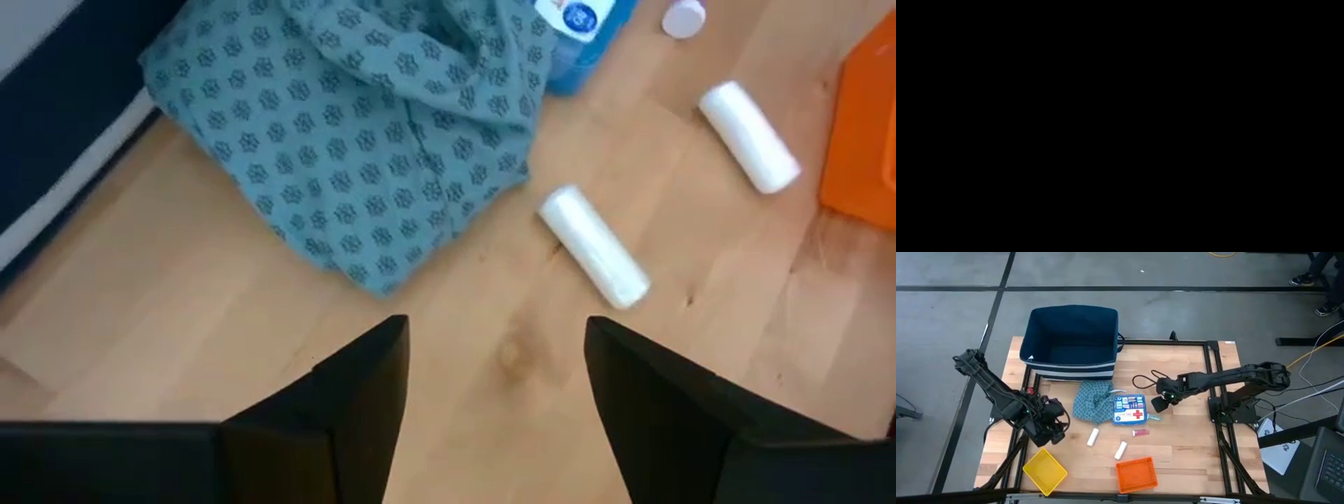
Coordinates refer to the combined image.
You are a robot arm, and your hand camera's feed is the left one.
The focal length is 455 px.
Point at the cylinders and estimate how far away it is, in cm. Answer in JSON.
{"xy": [595, 248], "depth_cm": 27.3}
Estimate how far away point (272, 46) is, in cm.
20.9
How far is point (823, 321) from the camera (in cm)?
31.2
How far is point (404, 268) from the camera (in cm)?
22.4
